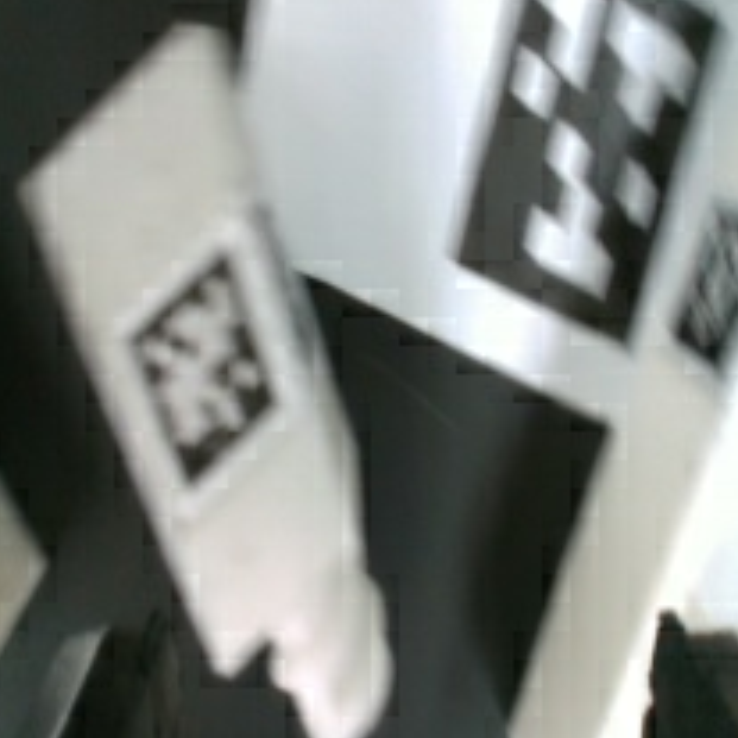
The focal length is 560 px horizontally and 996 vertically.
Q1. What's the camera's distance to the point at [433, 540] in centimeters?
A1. 14.3

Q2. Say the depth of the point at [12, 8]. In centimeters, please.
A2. 11.8

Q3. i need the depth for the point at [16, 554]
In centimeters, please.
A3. 13.7

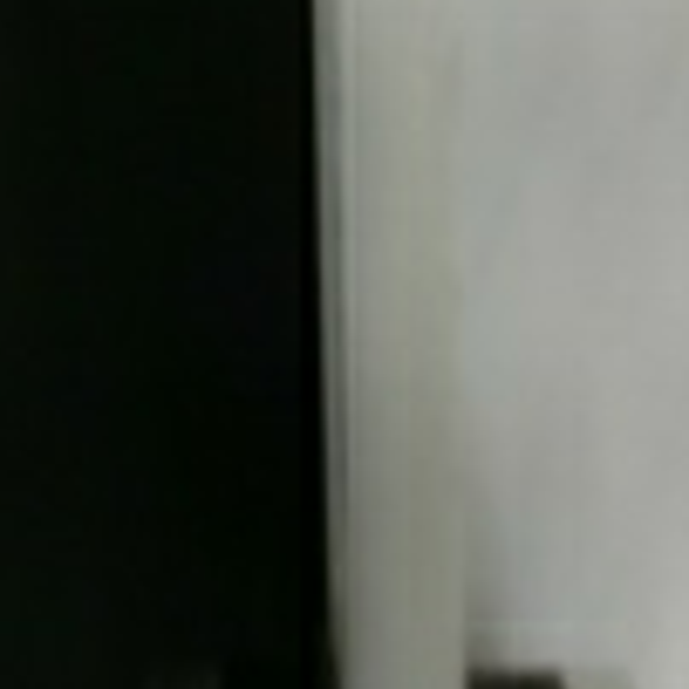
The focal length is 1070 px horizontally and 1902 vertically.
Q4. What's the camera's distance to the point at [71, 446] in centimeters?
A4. 9.0

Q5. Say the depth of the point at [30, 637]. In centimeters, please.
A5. 9.1

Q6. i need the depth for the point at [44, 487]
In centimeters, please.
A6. 9.0

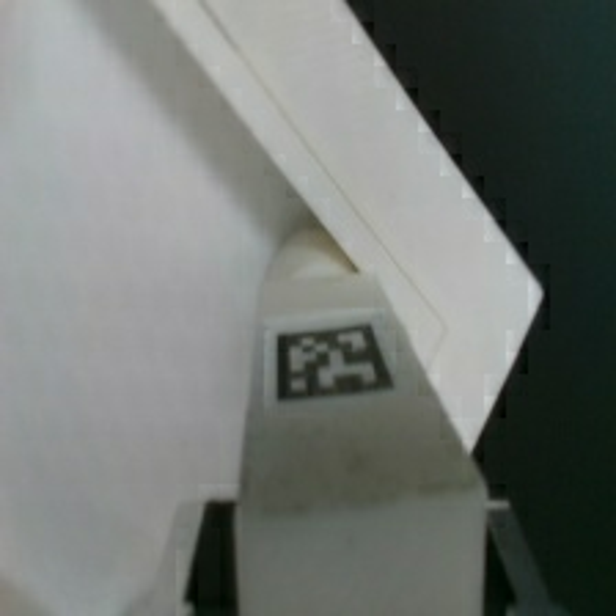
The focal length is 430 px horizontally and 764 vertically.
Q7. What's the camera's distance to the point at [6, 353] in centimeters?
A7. 13.9

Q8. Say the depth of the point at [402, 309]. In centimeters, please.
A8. 12.0

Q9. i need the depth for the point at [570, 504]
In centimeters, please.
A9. 16.8

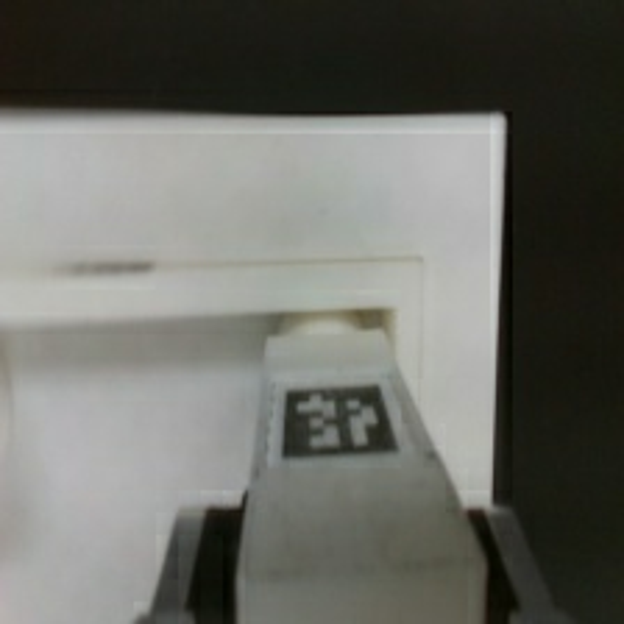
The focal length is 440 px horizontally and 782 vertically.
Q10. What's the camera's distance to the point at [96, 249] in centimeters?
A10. 11.3

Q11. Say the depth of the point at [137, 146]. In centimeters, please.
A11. 11.0

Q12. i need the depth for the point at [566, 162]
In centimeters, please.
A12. 14.2

